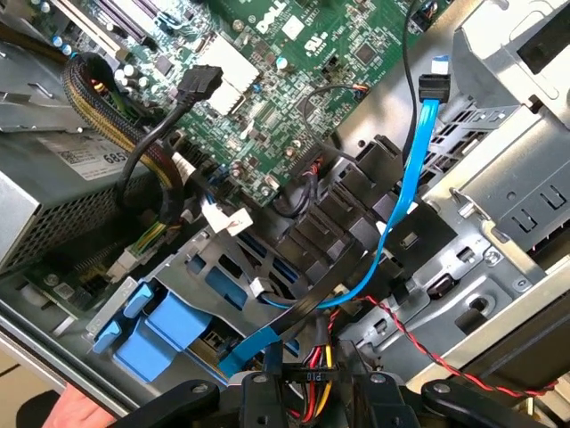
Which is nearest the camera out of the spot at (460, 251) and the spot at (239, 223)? spot at (460, 251)
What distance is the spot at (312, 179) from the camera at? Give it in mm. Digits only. 281
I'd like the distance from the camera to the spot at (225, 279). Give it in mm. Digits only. 226
